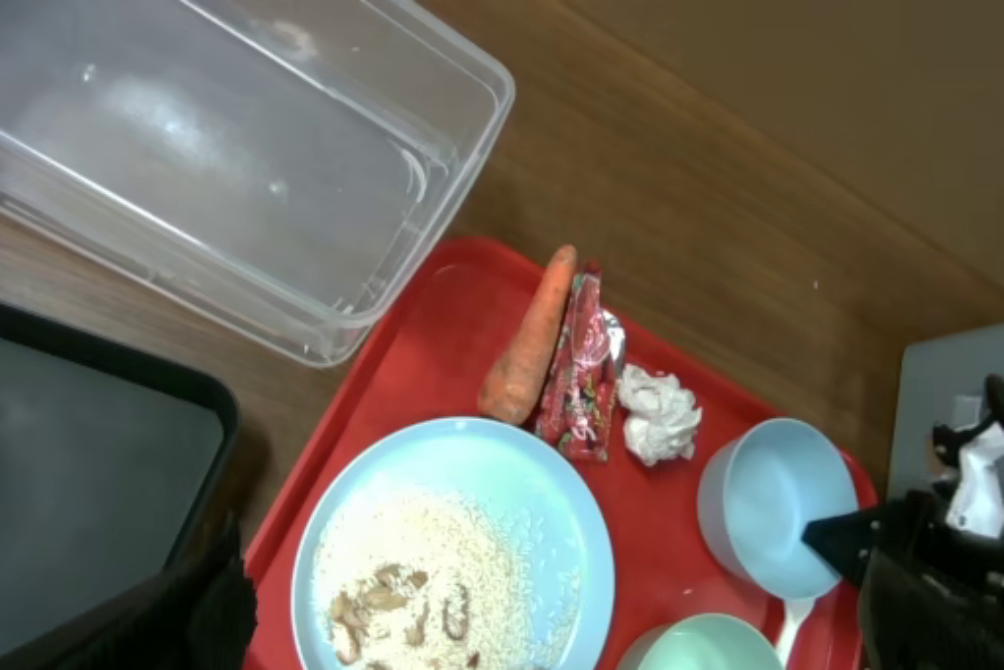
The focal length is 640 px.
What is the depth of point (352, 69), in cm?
41.5
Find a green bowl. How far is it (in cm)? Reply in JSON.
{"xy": [702, 661], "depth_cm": 41.4}
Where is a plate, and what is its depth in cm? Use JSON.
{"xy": [470, 458], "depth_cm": 39.0}
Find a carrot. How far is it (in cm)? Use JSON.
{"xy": [509, 391], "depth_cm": 38.5}
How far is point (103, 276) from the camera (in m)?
0.345
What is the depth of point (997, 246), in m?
0.645
